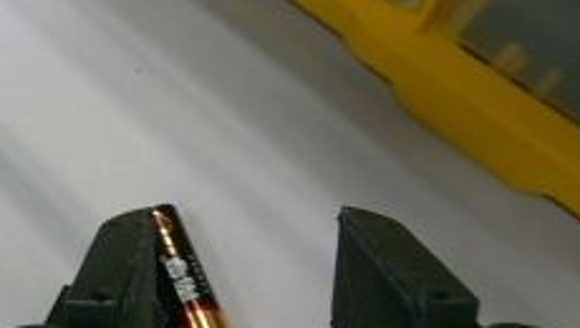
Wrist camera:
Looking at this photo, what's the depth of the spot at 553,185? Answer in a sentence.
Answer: From where the picture was taken, the spot at 553,185 is about 0.189 m away.
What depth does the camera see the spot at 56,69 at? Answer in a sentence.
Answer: The spot at 56,69 sits 0.203 m from the camera.
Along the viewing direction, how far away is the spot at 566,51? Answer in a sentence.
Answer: The spot at 566,51 lies at roughly 0.176 m from the camera.
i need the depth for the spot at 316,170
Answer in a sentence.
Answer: The image puts the spot at 316,170 at a depth of 0.196 m.
